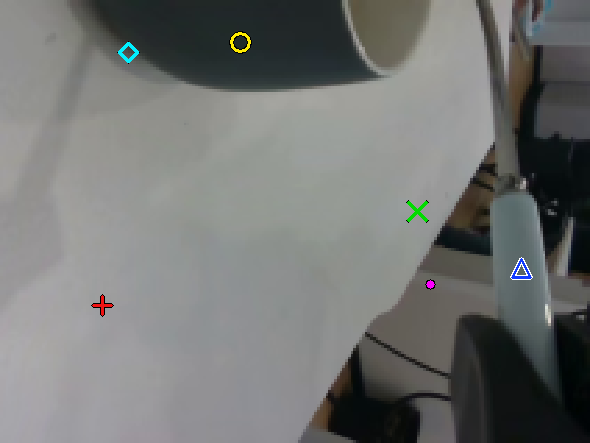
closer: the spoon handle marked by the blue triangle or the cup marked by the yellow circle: spoon handle
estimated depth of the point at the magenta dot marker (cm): 208.1
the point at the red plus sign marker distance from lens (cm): 21.2
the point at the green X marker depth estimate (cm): 52.3
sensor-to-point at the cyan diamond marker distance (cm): 20.2
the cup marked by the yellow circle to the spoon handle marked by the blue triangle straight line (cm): 9.9
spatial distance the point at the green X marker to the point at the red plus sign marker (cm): 36.3
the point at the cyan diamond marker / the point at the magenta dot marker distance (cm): 197.2
